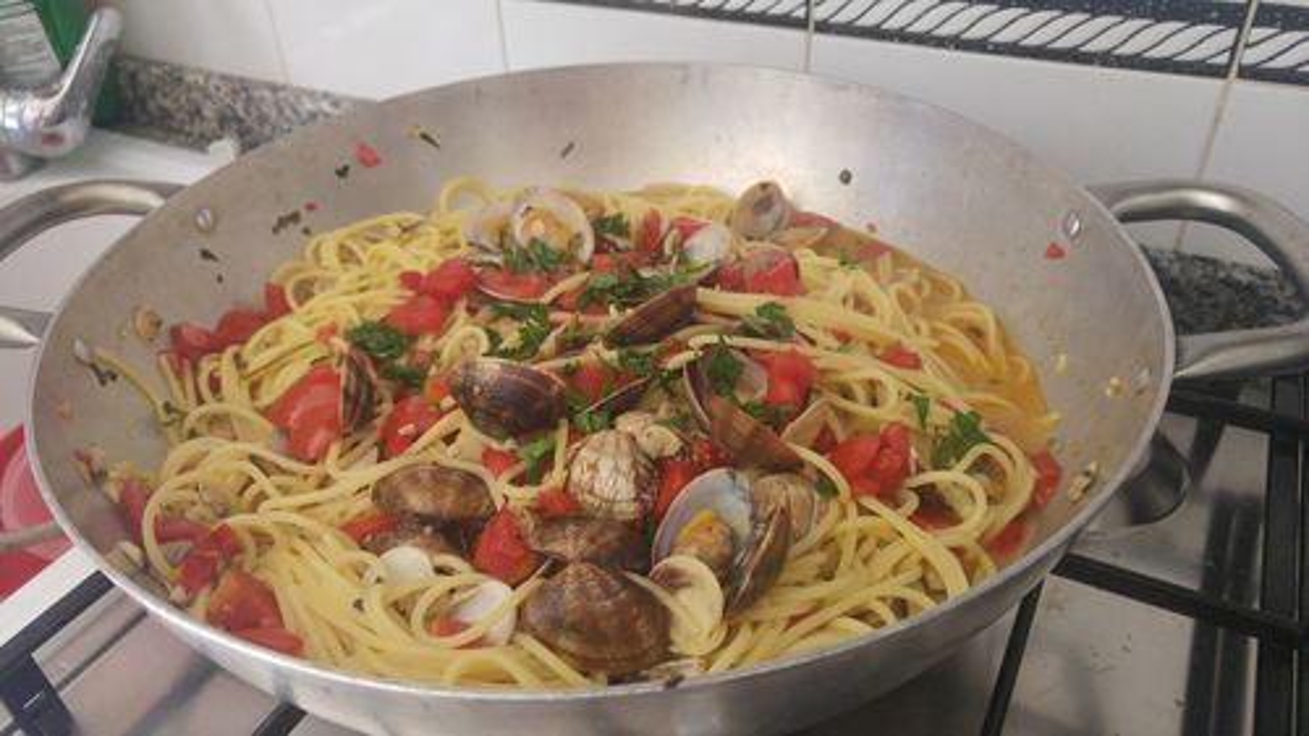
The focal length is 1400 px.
Question: Estimate how far the diced tomato at (310, 415) lies from the open clam shell at (736, 423) in the physical scene. Give it in millimetres. A rough figure will do. Return JSON.
Answer: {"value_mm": 145}

Question: Please determine how far apart the food in pan at (587, 438) and point (1014, 106) are. Give it in millimetres. A rough figure will do. Return JSON.
Answer: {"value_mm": 186}

Question: The food in pan at (587, 438) — depth? Give it in millimetres. A rough figure will do. Return JSON.
Answer: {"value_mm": 393}

Question: Is it the case that the clam at (598, 622) is closer to the camera than the diced tomato at (310, 415)? Return JSON.
Answer: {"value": true}

Question: How far away from the viewer does the open clam shell at (736, 423) sit? Give it in millimetres. A rough figure will do. Return JSON.
Answer: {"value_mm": 389}

Question: Point (1166, 145) from the clam at (598, 622), distance? Give it in millimetres. A rough figure will do. Return JSON.
Answer: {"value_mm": 242}

